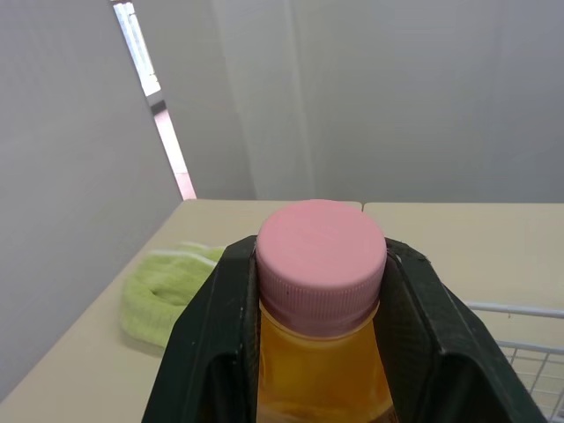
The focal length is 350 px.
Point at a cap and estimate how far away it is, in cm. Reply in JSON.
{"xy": [320, 248], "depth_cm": 8.0}
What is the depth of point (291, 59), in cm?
86.4
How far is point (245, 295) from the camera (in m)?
0.067
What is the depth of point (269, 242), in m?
0.081
